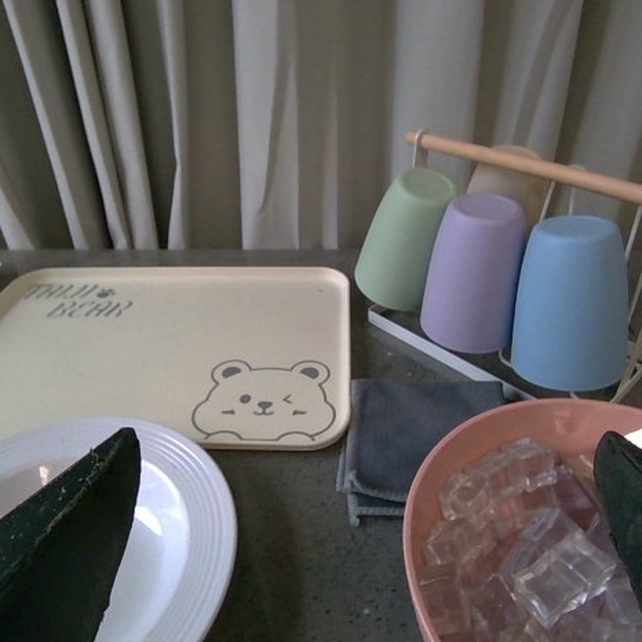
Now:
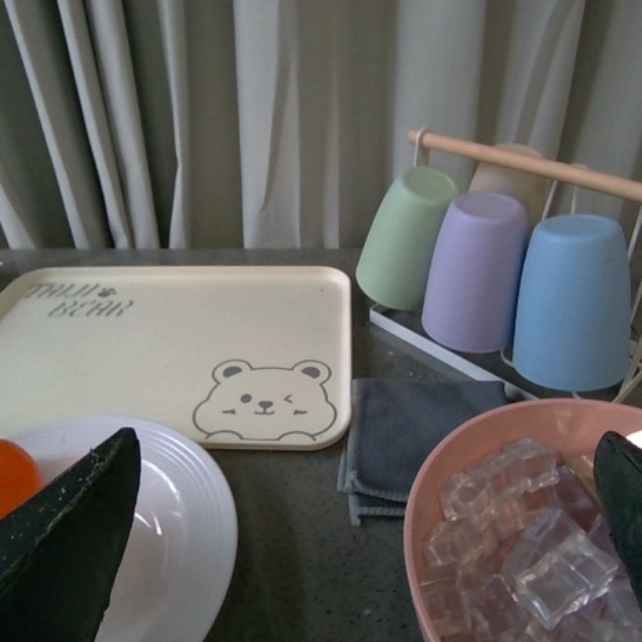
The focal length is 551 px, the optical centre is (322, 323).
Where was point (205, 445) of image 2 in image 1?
[205, 445]
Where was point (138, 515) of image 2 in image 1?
[138, 516]
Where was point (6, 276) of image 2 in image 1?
[4, 276]
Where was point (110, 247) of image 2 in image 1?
[109, 248]
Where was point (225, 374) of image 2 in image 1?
[224, 374]
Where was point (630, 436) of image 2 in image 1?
[629, 435]
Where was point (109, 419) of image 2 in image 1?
[109, 419]
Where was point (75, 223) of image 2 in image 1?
[73, 224]
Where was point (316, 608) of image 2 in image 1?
[315, 608]
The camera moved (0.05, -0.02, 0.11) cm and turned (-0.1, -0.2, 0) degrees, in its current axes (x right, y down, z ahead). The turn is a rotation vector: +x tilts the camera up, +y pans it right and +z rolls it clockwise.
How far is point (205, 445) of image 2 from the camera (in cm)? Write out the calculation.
In image 1: (205, 445)
Lens distortion: small
Corrected for the turn = (205, 445) rotated by (0.1, 0.2, 0) degrees = (207, 444)
Disparity in x = 207 - 205 = 2 px, too small to triangulate
Depth by eye ≈ 41.1 cm
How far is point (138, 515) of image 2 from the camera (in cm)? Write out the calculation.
In image 1: (138, 516)
Lens distortion: small
Corrected for the turn = (138, 516) rotated by (0.1, 0.2, 0) degrees = (140, 515)
Disparity in x = 140 - 138 = 2 px, too small to triangulate
Depth by eye ≈ 35.5 cm
